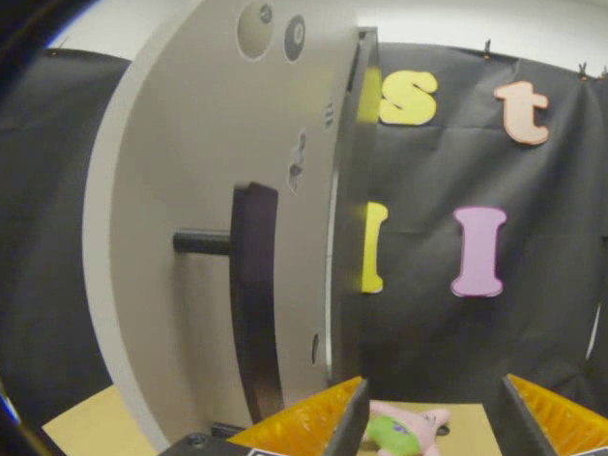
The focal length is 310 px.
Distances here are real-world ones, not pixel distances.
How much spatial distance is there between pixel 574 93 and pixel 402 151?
68.1 centimetres

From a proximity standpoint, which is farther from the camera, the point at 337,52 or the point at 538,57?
the point at 538,57

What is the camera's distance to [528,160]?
74.3 cm

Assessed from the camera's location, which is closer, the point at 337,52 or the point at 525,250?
the point at 337,52

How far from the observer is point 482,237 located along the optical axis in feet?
2.592

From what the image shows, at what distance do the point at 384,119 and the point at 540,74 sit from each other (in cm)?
60.2

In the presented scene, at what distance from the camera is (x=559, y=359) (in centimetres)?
65.9

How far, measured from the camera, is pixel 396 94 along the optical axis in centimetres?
88.2

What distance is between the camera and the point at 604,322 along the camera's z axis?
563 mm

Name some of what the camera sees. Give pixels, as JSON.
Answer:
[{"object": "white shoe cabinet door", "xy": [211, 230]}]

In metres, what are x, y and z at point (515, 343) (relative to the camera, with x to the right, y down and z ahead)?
(0.634, 0.416, 0.737)

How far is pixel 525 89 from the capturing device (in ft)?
2.447

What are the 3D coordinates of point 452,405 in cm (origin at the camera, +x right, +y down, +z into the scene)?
(39.3, 60.4, 69.7)

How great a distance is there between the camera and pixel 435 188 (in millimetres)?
851

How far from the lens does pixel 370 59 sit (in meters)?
0.407

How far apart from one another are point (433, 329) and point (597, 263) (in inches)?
23.54

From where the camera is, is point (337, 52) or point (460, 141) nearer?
point (337, 52)

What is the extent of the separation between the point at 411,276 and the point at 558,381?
680mm
